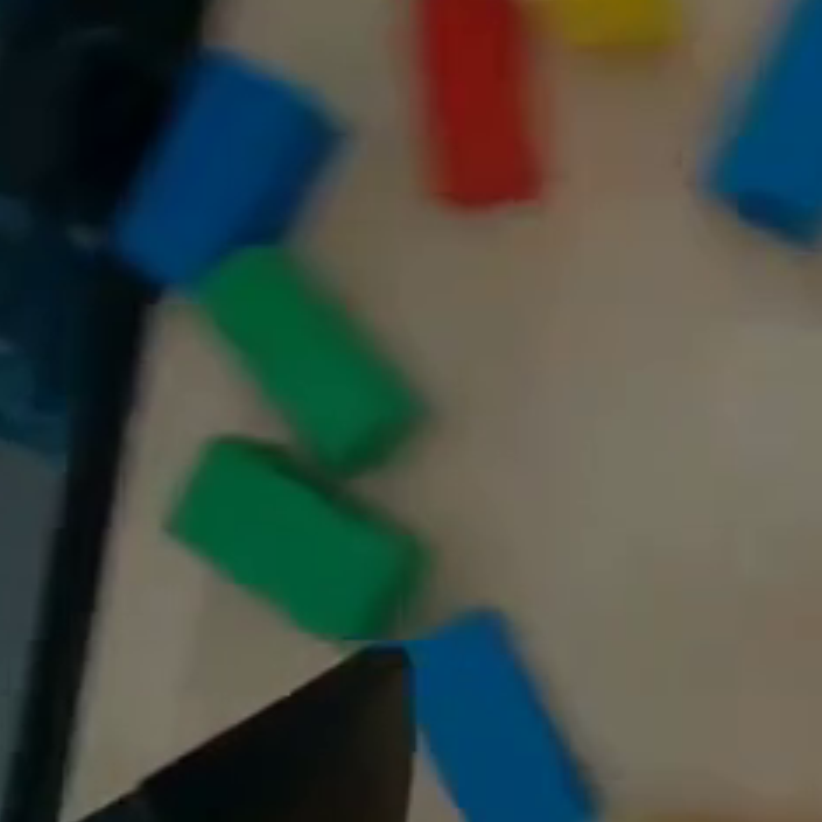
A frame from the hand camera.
Input: To correct an aim that landed on the red block seen at (473, 43) when the green block seen at (341, 393) was the target, which way in the image should it move, right or left?
Output: left
Input: Someone behind the camera is looking at the green block seen at (341, 393). Which way should they turn their head to see the red block seen at (473, 43), left or right?
Output: right
Input: Using screen coordinates where y increases downward, is the dy needed to move a cursor from the green block seen at (341, 393) to the red block seen at (473, 43) negative or positive?
Output: negative
